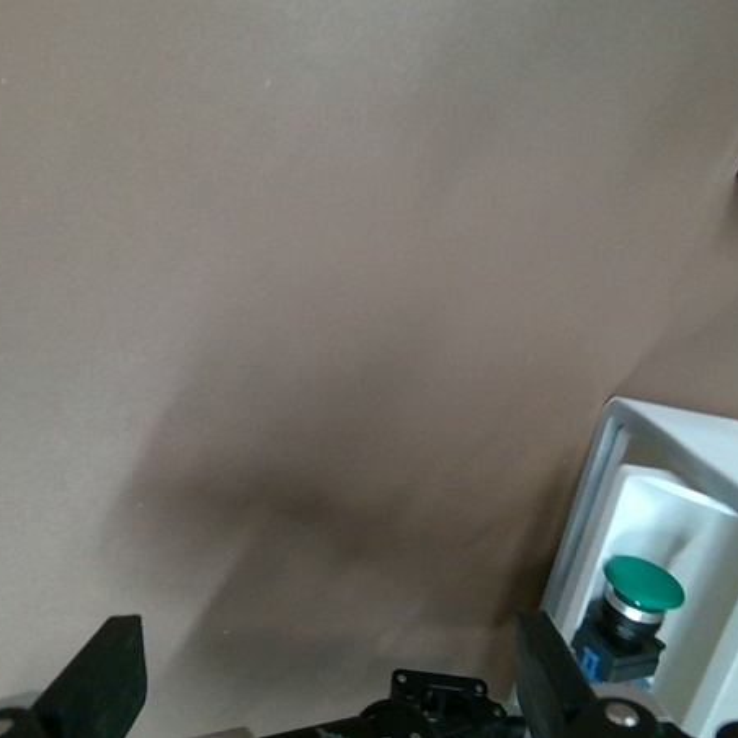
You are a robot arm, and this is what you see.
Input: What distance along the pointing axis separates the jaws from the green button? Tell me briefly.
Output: Approx. 20 cm.
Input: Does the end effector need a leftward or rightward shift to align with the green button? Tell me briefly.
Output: That's right.
